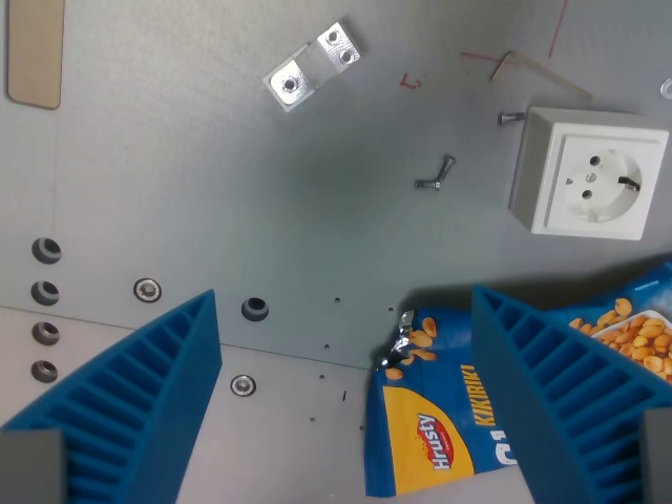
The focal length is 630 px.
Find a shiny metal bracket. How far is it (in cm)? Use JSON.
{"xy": [313, 65], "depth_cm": 34.5}
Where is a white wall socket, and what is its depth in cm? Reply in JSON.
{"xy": [588, 173], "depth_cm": 35.5}
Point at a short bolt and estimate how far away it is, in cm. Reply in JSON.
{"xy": [510, 118], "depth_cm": 37.6}
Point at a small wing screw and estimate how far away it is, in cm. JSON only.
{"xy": [445, 168], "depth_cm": 38.6}
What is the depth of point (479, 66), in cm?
36.4
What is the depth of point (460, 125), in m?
0.378
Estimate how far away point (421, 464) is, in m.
0.433
